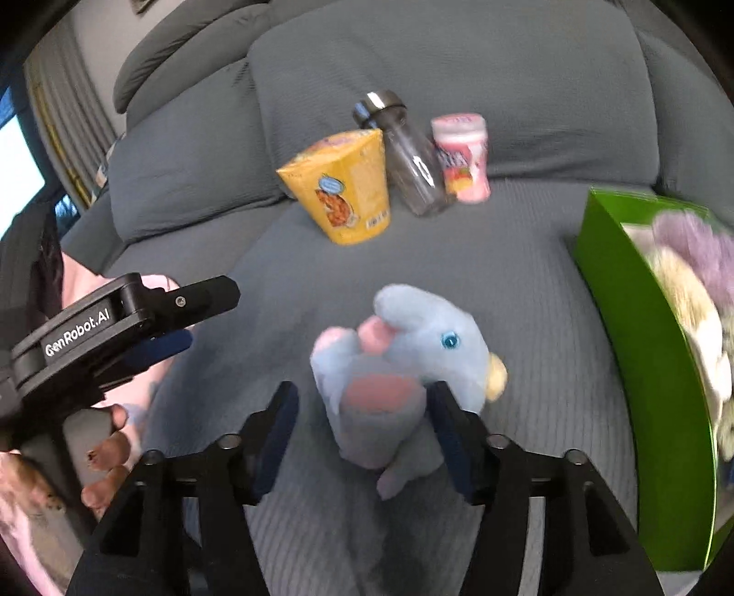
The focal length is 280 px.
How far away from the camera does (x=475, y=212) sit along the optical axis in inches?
11.88

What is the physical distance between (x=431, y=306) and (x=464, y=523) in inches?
4.99

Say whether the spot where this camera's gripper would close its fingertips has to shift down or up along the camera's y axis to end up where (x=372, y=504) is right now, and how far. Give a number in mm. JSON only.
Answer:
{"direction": "down", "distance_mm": 80}

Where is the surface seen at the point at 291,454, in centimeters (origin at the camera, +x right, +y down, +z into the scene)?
(-5.1, 10.1, 17.9)

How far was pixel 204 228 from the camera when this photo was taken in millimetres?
496

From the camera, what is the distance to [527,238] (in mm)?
251

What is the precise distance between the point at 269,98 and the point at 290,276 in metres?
0.332

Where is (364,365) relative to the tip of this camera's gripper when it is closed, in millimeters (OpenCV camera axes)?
(-1, -11, 5)

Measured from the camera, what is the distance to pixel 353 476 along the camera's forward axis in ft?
0.522

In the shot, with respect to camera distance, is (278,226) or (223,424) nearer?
(223,424)

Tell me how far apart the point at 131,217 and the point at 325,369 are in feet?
2.615

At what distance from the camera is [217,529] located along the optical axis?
42 mm

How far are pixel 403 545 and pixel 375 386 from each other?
0.340 feet

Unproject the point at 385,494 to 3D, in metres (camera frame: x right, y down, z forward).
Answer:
(0.012, 0.106, 0.139)

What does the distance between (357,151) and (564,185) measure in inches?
11.59

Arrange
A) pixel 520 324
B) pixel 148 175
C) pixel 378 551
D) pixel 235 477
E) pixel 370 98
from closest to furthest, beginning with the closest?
pixel 235 477 < pixel 378 551 < pixel 520 324 < pixel 370 98 < pixel 148 175

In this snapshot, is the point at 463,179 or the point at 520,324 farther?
the point at 463,179

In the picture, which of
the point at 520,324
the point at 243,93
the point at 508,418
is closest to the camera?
the point at 508,418

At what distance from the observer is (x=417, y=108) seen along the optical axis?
29.7cm

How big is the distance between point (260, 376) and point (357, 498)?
0.443ft

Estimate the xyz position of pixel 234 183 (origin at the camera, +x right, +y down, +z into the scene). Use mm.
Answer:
(-246, -243, 456)

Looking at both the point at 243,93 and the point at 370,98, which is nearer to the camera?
the point at 370,98

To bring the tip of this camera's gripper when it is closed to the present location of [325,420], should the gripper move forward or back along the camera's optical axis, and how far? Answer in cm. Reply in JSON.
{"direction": "forward", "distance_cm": 6.1}

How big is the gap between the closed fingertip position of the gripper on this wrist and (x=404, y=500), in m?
0.080

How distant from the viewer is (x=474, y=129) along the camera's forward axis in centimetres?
25.4

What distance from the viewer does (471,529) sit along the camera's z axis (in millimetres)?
117

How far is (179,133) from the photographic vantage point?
1.374 feet
